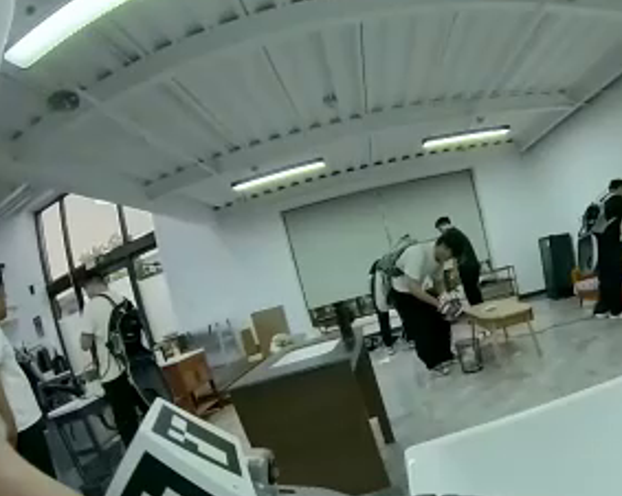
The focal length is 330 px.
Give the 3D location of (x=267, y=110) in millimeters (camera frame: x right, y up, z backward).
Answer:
(-457, 1294, -3348)

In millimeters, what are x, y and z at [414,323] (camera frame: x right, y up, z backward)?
(846, -630, -2680)

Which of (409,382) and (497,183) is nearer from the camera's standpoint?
(409,382)

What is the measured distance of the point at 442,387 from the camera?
7.464 feet

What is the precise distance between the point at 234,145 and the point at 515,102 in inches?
125.10

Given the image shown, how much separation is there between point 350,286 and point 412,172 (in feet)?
6.03

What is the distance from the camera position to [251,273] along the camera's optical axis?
5225mm

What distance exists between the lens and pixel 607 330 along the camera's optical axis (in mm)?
2051

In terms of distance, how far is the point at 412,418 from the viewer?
1967mm

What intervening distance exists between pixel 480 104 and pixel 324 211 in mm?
2469

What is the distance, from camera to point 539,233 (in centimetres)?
407.8

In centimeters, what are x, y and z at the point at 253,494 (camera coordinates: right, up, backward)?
(-3.8, -11.8, -14.6)

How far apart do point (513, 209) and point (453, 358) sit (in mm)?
2711

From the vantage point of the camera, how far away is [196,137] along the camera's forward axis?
3.52 m

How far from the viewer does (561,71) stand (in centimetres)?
286.8

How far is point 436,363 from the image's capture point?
2.68 metres

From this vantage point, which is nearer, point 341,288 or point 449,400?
point 449,400

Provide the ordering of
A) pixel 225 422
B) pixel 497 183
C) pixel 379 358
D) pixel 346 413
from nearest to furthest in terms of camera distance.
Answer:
pixel 346 413 → pixel 225 422 → pixel 379 358 → pixel 497 183

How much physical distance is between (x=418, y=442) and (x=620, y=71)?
3928mm

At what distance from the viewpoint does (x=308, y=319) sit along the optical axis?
4.96 meters

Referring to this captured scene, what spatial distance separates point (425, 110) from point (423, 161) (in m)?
1.15

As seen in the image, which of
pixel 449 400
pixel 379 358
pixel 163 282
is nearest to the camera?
pixel 449 400
